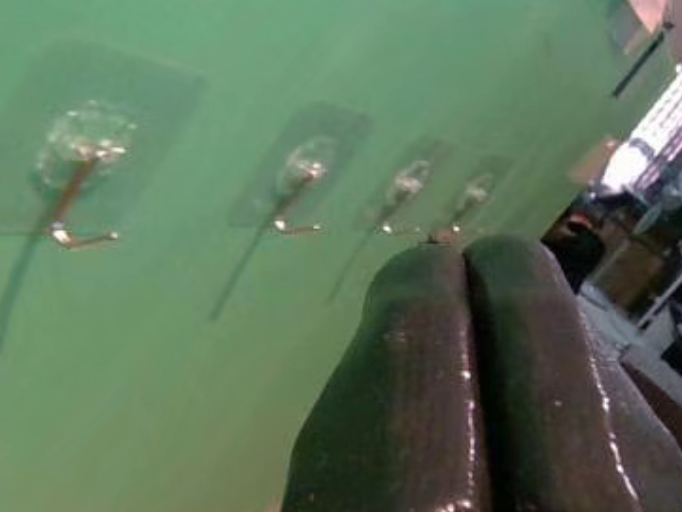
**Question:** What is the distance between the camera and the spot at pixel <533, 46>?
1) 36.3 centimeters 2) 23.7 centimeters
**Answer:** 1

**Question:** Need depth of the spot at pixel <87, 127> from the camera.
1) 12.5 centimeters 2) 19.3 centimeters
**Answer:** 2

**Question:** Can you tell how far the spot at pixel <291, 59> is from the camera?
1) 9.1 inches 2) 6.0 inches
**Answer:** 1

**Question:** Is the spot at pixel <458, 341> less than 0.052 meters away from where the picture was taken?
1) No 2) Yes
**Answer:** 1

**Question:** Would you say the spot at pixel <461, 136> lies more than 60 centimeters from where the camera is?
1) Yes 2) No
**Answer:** 2

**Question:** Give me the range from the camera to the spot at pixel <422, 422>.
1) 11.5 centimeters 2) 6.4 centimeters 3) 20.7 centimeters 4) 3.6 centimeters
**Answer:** 2

